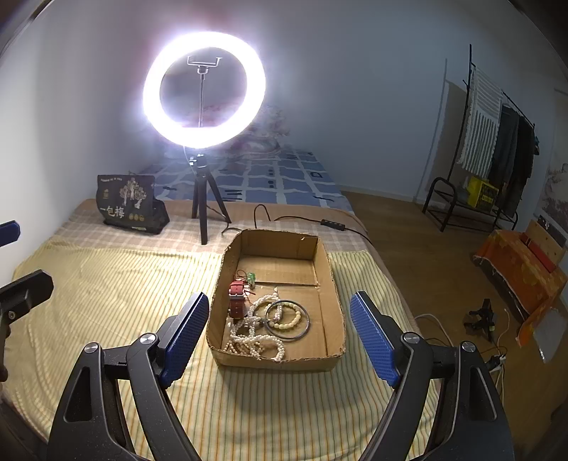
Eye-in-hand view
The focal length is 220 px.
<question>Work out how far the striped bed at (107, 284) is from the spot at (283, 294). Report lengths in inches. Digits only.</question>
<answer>14.2</answer>
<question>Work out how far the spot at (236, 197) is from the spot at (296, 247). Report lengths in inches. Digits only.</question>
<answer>15.3</answer>
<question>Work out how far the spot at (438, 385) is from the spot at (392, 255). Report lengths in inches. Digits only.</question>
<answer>38.6</answer>
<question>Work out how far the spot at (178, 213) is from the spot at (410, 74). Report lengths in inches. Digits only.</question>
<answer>79.5</answer>
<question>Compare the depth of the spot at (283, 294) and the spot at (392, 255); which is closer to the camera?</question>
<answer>spot at (283, 294)</answer>
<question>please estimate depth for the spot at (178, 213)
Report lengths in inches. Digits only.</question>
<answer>23.4</answer>
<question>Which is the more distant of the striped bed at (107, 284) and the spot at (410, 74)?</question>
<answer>spot at (410, 74)</answer>
